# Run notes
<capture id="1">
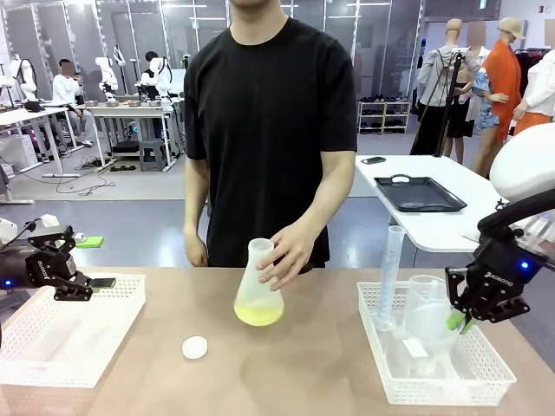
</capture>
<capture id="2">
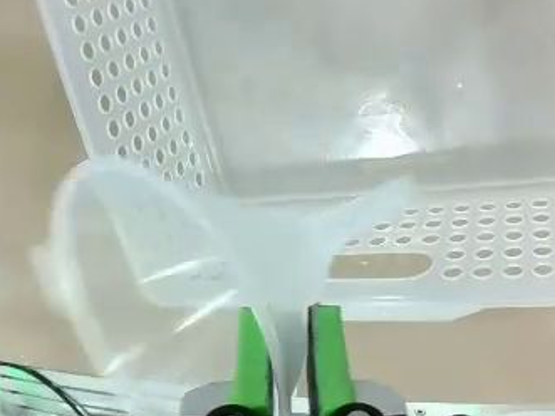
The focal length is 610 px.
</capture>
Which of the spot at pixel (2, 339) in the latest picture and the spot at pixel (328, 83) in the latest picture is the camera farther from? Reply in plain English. The spot at pixel (2, 339) in the latest picture is the farther one.
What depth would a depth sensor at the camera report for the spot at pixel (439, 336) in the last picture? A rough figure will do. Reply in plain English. Approximately 328 mm.
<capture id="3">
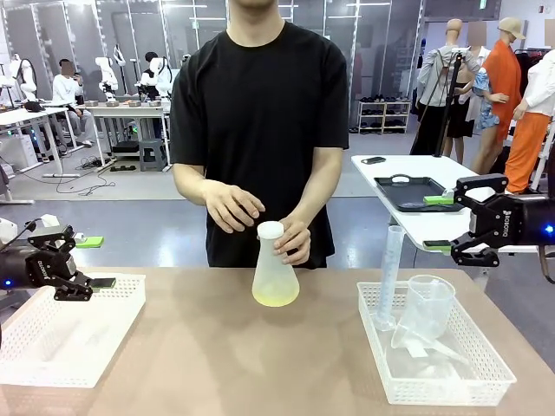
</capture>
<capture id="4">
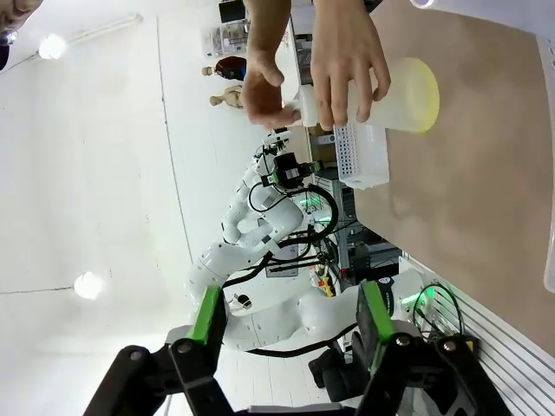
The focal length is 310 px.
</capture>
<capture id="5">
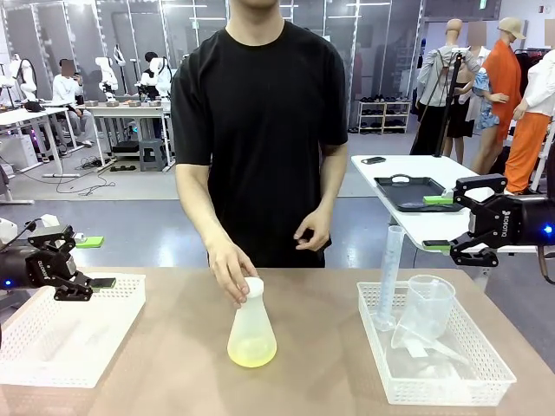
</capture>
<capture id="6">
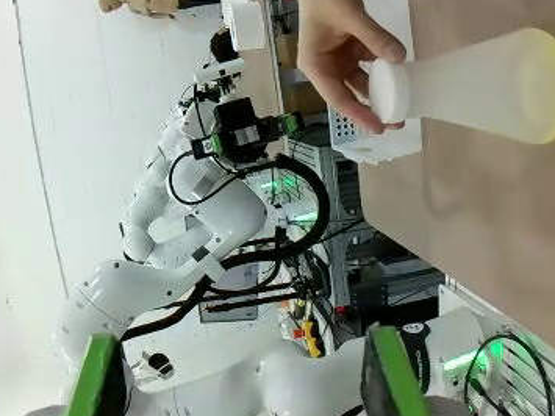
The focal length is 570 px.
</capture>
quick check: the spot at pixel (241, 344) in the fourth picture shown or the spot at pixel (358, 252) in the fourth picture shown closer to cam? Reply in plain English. The spot at pixel (241, 344) in the fourth picture shown, by the look of it.
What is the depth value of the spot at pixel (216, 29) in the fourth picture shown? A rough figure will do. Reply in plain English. The camera is 3914 mm from the spot at pixel (216, 29) in the fourth picture shown.
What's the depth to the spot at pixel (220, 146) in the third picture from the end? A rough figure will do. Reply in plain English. Roughly 4225 mm.
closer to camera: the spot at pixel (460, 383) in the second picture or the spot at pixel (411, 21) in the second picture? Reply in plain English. The spot at pixel (411, 21) in the second picture sits closer.
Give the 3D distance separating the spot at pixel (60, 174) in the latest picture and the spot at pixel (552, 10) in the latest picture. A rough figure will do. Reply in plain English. About 4158 mm.
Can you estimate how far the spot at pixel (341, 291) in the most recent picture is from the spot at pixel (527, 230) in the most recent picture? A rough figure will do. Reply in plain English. I'd say 1559 mm.
